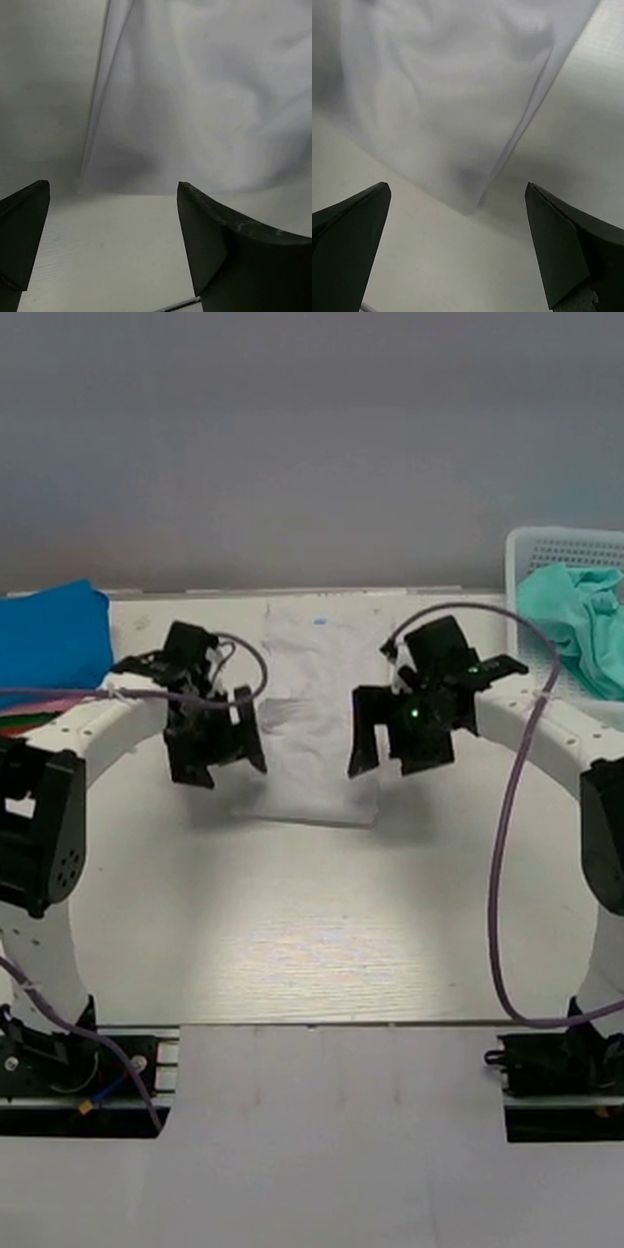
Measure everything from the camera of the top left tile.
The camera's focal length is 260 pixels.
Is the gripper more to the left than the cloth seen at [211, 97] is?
Yes
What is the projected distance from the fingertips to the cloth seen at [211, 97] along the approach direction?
Approx. 0.072m
